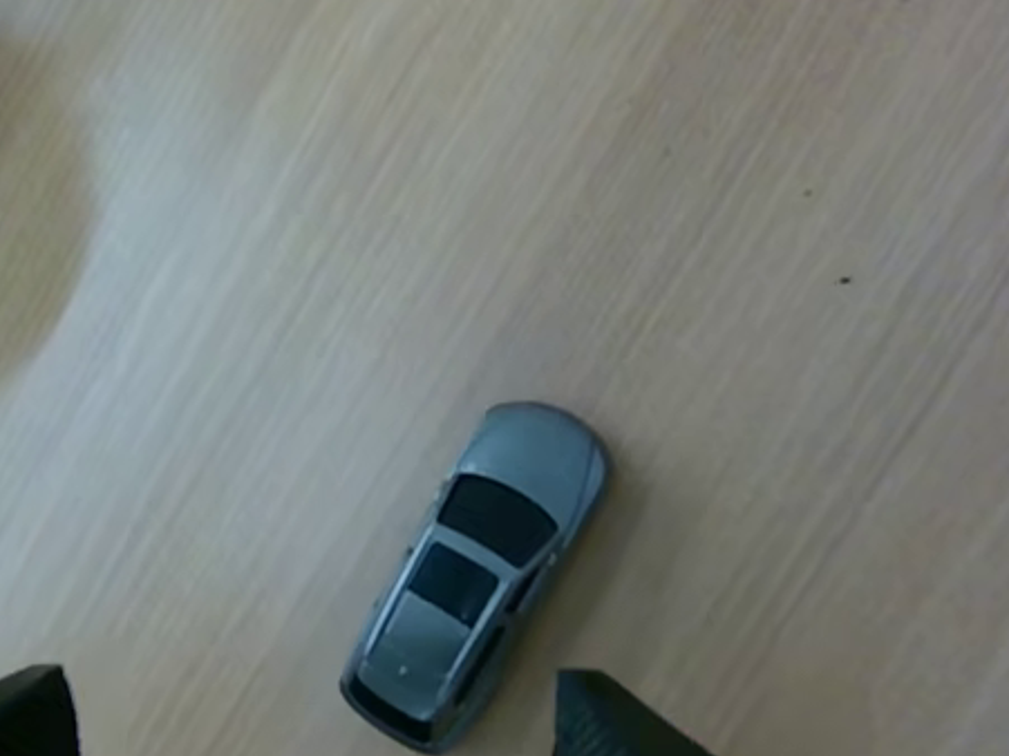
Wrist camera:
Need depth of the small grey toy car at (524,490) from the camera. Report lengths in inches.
5.8

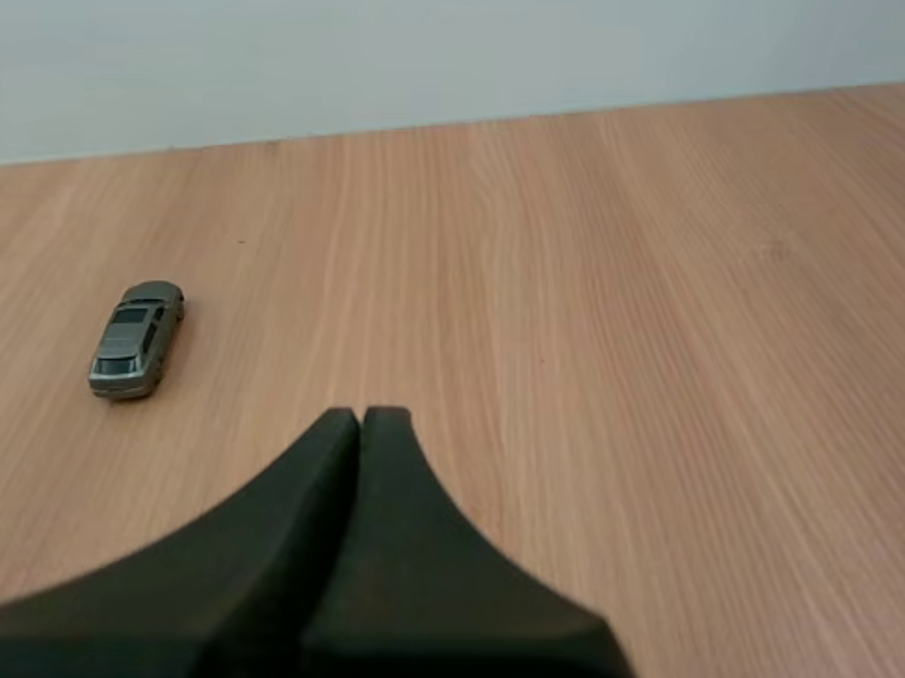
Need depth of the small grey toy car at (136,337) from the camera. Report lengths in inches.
11.7

